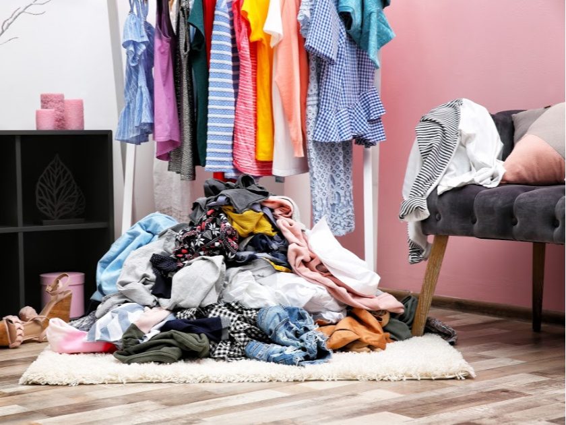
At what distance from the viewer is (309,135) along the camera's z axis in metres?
3.00

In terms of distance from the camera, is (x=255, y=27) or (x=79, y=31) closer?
(x=255, y=27)

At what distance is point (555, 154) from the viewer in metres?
2.50

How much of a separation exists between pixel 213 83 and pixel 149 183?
3.23ft

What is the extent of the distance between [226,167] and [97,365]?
41.2 inches

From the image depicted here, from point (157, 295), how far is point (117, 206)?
136 centimetres

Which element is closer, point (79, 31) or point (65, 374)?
point (65, 374)

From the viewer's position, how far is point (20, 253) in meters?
3.03

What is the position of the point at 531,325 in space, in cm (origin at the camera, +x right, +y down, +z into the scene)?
(91, 41, 292)

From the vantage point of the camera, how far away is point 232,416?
1722 millimetres

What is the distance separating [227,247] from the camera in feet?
8.17

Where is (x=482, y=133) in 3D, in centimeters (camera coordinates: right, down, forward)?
(66, -26, 263)

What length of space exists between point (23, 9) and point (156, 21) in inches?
28.2

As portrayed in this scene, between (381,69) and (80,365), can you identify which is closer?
(80,365)

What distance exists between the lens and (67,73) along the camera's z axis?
141 inches

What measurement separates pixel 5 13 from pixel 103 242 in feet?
3.50

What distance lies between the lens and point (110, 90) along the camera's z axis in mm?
3715

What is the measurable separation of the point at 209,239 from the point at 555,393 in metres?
1.12

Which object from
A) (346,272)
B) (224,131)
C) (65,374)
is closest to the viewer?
(65,374)

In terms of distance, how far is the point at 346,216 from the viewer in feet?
10.2

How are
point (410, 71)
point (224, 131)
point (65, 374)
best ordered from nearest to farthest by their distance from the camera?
point (65, 374) → point (224, 131) → point (410, 71)

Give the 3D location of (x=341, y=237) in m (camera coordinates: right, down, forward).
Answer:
(0.28, 0.12, 3.84)

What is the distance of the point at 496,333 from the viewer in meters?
2.77
